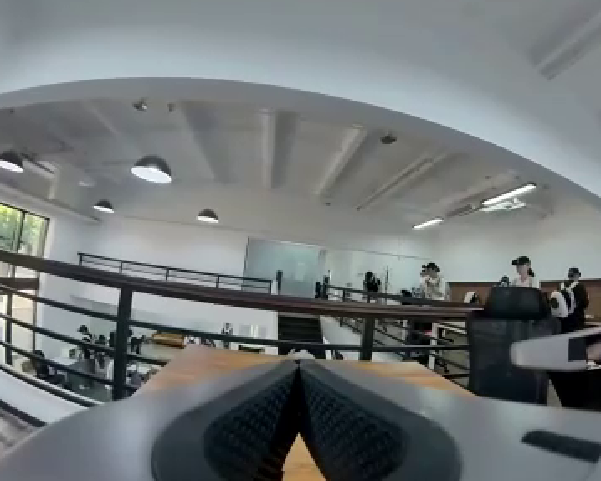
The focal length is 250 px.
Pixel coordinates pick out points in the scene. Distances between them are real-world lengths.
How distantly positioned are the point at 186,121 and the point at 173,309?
4.577 metres

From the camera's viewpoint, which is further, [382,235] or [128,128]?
[382,235]

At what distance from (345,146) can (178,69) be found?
3817mm

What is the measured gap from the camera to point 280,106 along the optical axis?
1.520 m

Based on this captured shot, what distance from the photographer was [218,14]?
141.0cm

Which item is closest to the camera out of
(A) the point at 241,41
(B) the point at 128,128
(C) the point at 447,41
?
(A) the point at 241,41

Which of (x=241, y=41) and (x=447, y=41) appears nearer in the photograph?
(x=241, y=41)

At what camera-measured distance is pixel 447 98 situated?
1.531 metres

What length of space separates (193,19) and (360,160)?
4.141 metres

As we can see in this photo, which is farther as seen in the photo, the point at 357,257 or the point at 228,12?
the point at 357,257

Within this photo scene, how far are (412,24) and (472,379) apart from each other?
8.288ft

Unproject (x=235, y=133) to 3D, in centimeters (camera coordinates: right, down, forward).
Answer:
(-127.4, -210.3, 461.8)

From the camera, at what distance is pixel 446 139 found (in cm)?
163.4

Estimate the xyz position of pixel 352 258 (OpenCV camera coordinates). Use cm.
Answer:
(144.7, 51.6, 693.3)

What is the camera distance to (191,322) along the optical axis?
610.5 cm

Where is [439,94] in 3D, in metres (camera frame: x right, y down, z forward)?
(0.995, -1.038, 1.523)

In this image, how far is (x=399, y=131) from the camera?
5.380ft

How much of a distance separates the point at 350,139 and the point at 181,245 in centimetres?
503.9

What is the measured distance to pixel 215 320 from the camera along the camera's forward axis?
6.209 meters

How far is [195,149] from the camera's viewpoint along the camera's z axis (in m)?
5.212

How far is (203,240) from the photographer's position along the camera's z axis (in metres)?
6.594

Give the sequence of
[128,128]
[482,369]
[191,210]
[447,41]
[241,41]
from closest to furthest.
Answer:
1. [482,369]
2. [241,41]
3. [447,41]
4. [128,128]
5. [191,210]

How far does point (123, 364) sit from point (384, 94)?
219.0 centimetres
